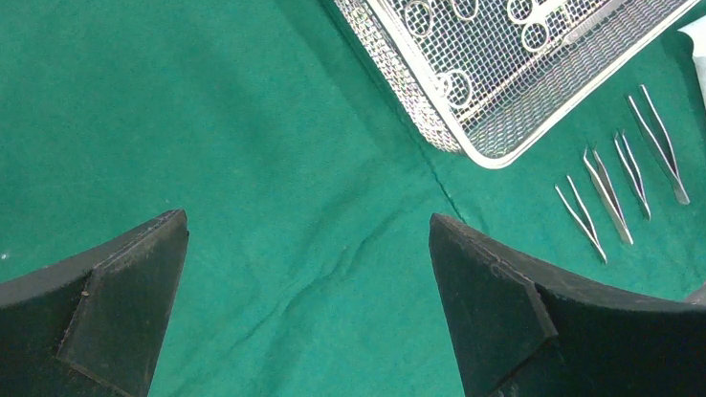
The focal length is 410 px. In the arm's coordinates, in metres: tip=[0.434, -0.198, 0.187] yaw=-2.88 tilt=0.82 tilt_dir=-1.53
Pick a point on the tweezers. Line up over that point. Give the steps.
Tweezers: pixel (664, 150)
Going straight down, the gripper lands at: (259, 178)
Error right in the picture ~ 0.394 m
Error up in the picture ~ 0.017 m
Picture right, in the arm's axes = (cos(yaw), sin(yaw)) = (cos(-2.88), sin(-2.88)) = (-0.966, -0.259)
Picture up, in the arm's axes = (-sin(yaw), cos(yaw)) = (0.259, -0.966)
Move = error right * picture right + error up * picture up = 0.394 * (-0.966, -0.259) + 0.017 * (0.259, -0.966) = (-0.376, -0.118) m
Goal = tip + move = (0.434, -0.198) + (-0.376, -0.118) = (0.058, -0.316) m
Distance to move = sqrt((-0.376)**2 + (-0.118)**2) = 0.394 m
Lined up already (within 0.02 m)? 0.394 >= 0.02, so no
